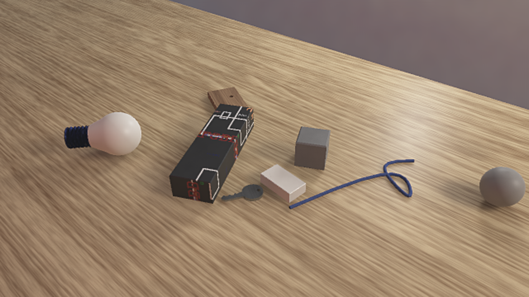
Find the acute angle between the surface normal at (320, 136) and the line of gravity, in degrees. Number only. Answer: 0
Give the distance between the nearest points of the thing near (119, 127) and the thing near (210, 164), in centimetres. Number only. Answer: 7
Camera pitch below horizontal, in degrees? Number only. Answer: 36
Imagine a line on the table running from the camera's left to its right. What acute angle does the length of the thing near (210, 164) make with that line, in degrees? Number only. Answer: 75
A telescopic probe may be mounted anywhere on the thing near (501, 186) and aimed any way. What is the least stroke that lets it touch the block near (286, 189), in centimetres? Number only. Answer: 17
